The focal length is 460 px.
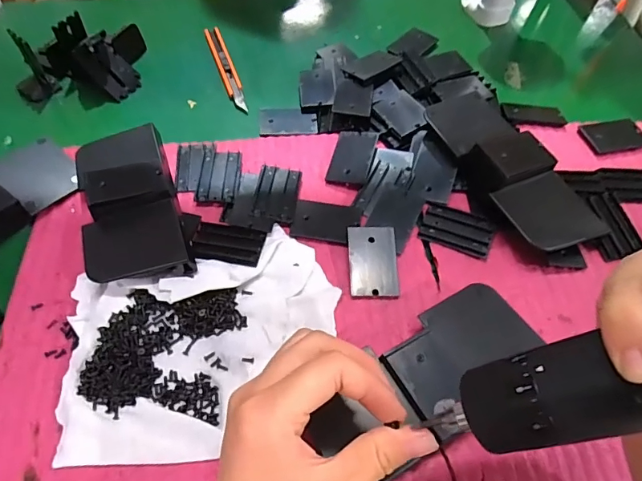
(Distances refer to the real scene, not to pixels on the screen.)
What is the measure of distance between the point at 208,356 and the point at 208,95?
10.93 inches

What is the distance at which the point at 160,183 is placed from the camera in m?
0.357

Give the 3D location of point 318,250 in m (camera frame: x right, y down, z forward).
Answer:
(-0.003, 0.008, 0.359)

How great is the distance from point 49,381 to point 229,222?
167 mm

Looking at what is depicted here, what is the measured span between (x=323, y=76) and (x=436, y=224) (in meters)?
0.200

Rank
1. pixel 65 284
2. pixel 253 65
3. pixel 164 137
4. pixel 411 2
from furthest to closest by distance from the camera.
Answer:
pixel 411 2
pixel 253 65
pixel 164 137
pixel 65 284

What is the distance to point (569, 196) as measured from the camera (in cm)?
37.0

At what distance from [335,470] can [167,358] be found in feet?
0.506

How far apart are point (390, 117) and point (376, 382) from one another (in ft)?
0.937

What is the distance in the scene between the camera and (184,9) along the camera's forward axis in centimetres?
54.3

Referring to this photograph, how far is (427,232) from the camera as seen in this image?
37.2 cm

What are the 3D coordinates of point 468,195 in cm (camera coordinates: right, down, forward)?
(12.4, -3.9, 39.4)

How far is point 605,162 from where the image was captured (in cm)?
42.6

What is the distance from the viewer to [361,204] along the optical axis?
0.380m

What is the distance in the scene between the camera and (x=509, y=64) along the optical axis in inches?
20.12

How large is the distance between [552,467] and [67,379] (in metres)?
0.311

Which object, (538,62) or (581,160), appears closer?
(581,160)

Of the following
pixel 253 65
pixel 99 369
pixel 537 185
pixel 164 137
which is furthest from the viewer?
pixel 253 65

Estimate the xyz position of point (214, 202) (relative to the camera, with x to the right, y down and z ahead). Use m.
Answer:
(-0.089, -0.032, 0.373)

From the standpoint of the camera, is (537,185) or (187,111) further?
(187,111)

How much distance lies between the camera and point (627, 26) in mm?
571

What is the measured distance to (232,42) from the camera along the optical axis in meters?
0.504

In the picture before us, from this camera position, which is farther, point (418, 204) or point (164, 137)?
point (164, 137)
